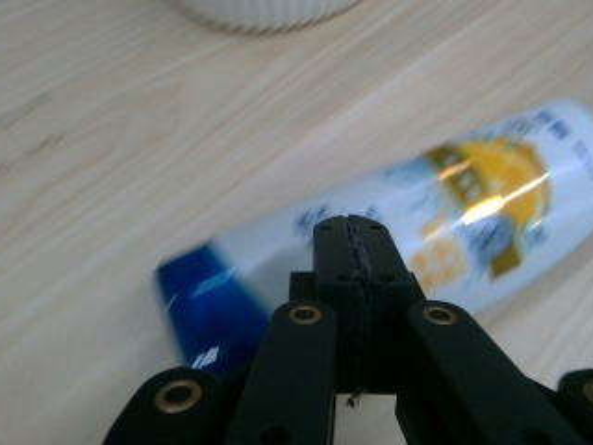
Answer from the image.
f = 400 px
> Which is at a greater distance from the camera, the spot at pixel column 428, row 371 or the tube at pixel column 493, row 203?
the tube at pixel column 493, row 203
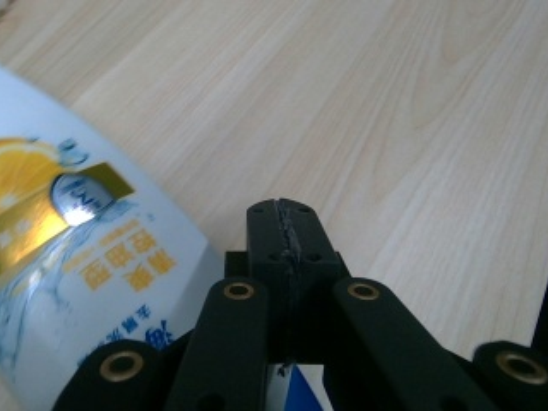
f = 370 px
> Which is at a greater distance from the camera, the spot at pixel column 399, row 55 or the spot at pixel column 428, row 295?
the spot at pixel column 399, row 55
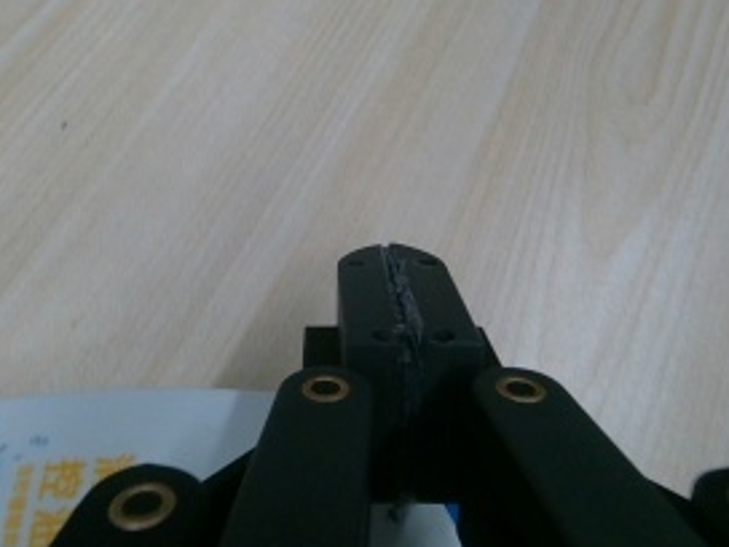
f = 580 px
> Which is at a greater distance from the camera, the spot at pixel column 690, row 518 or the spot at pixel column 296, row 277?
the spot at pixel column 296, row 277
